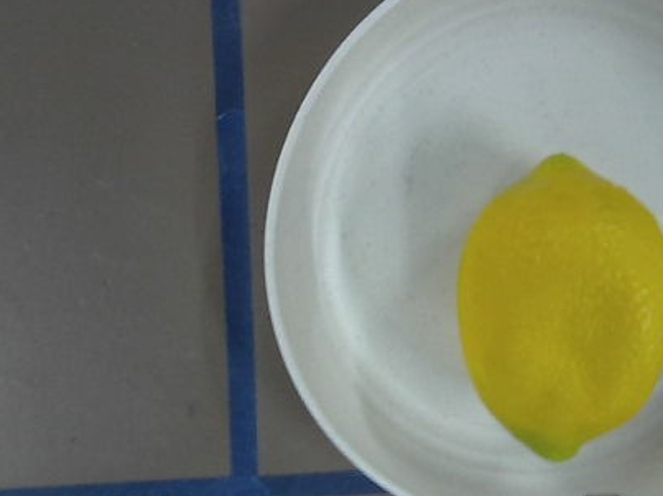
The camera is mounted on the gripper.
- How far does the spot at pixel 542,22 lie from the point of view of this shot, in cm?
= 26.2
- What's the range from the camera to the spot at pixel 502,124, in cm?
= 26.8
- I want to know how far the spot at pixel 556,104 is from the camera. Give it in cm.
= 26.9
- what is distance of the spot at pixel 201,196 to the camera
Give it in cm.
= 26.3
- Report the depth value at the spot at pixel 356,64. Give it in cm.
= 24.3
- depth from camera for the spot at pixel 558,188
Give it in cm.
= 22.8
